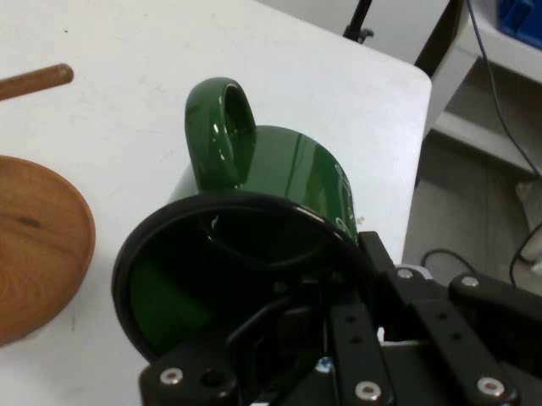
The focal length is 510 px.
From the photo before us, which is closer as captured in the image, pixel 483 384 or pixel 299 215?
pixel 483 384

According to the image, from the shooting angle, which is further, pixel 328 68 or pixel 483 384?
pixel 328 68

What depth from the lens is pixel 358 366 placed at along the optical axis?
0.101m

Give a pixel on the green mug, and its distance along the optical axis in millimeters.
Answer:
(288, 178), 166 millimeters

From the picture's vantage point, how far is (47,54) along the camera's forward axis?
0.496 meters

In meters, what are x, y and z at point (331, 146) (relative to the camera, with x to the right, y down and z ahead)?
(0.061, -0.057, 0.524)

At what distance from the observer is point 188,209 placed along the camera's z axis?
5.74 inches

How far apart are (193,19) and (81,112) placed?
212 millimetres

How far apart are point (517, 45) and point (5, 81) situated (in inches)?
37.34

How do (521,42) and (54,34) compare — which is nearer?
(54,34)

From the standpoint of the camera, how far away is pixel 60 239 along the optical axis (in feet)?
1.159

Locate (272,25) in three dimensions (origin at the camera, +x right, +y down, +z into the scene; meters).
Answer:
(0.001, -0.220, 0.640)

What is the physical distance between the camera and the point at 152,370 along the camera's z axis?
11.3cm

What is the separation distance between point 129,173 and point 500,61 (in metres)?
0.824

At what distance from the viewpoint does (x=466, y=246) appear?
1.382 m

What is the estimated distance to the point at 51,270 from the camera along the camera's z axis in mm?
337

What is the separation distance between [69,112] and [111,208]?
114mm

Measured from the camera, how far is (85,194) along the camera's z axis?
0.401 metres
